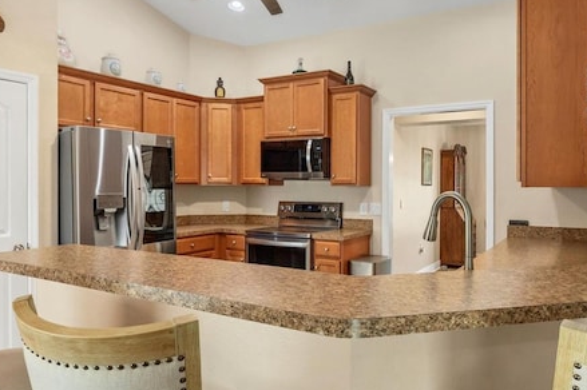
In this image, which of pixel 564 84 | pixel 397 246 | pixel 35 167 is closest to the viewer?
pixel 564 84

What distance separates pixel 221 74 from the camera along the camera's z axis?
17.8 feet

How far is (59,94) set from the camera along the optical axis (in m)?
3.77

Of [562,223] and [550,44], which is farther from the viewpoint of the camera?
[562,223]

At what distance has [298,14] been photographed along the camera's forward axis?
458 cm

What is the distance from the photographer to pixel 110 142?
3648 mm

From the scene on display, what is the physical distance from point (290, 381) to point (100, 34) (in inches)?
163

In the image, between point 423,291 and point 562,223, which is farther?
point 562,223

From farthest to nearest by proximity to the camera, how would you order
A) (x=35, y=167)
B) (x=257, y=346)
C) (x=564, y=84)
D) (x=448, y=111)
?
(x=448, y=111)
(x=35, y=167)
(x=564, y=84)
(x=257, y=346)

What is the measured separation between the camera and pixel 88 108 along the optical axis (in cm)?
399

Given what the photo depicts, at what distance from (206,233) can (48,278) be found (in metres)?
3.25

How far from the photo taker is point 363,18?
14.8ft

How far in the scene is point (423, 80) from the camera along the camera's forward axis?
4.34 metres

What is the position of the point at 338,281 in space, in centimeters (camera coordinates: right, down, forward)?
(12, 23, 125)

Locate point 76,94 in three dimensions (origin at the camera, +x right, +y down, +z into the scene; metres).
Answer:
(-1.73, -0.81, 3.90)

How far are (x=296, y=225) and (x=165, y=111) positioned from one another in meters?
1.75

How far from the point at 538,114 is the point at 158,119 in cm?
346

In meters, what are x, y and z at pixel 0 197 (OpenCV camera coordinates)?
(-1.92, 0.01, 3.23)

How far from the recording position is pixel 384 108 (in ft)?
14.9

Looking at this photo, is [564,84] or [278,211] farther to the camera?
[278,211]

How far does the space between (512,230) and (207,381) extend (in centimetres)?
302

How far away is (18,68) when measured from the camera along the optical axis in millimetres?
3292

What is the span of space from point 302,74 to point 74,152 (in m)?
2.16
